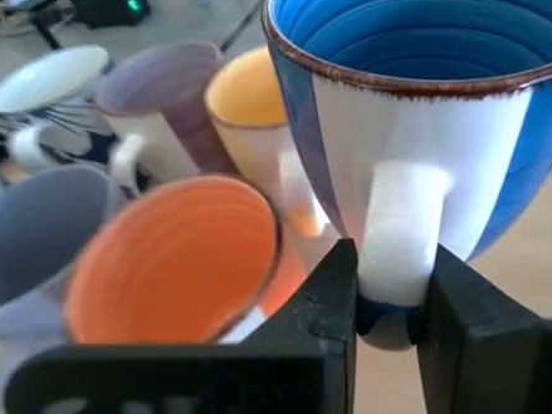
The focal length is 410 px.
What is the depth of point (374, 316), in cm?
8.5
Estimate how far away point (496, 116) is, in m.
0.08
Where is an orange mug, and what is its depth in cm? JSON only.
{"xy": [191, 268], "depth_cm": 18.5}
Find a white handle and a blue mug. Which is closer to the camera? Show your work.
White handle: pixel (409, 183), depth: about 9.0 cm
Blue mug: pixel (440, 55), depth: about 14.7 cm
Comparison: 9.0 < 14.7
Answer: white handle
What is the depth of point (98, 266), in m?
0.16
